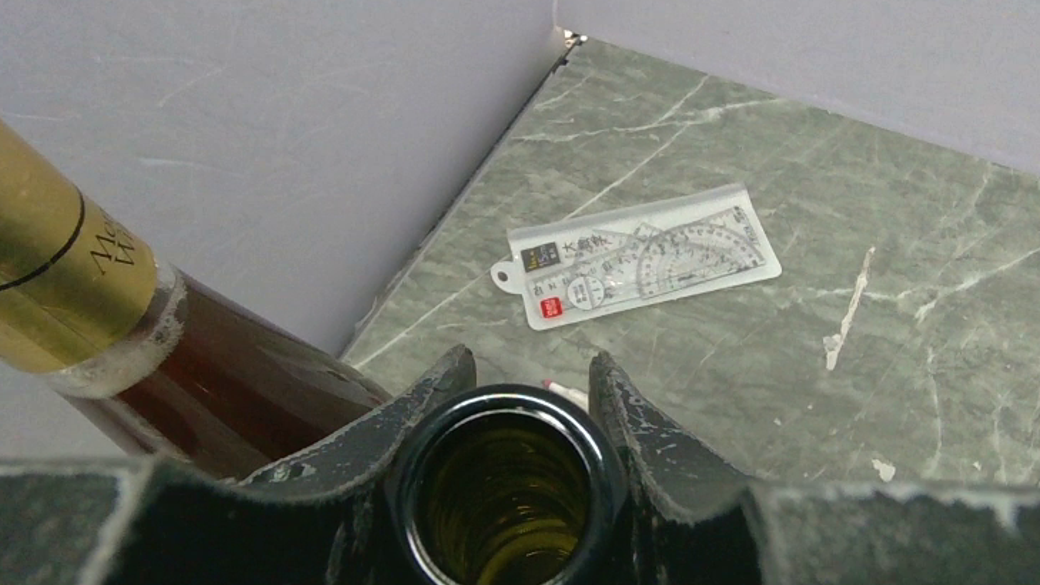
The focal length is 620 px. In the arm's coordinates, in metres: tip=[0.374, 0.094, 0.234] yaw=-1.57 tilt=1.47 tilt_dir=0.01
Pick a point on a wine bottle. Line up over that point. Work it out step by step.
Wine bottle: at (199, 385)
Going straight down, the gripper lands at: (556, 547)
Offset right in the image ≈ -0.071 m
Offset up in the image ≈ -0.015 m (as if seen from straight overhead; perspective puts the point's pixel above the landing spot)
Image right, in the arm's axes = (cos(yaw), sin(yaw)) = (cos(-1.57), sin(-1.57)) = (0.001, -1.000)
Image up, in the arm's axes = (-sin(yaw), cos(yaw)) = (1.000, 0.001)
Move = offset right * image right + offset up * image up = -0.071 * (0.001, -1.000) + (-0.015) * (1.000, 0.001) = (-0.015, 0.071) m
New position = tip + move = (0.374, 0.094) + (-0.015, 0.071) = (0.359, 0.165) m
Distance to move = sqrt((-0.015)^2 + 0.071^2) = 0.073 m
Lined up before moving (within 0.02 m)? 0.073 >= 0.02, so no
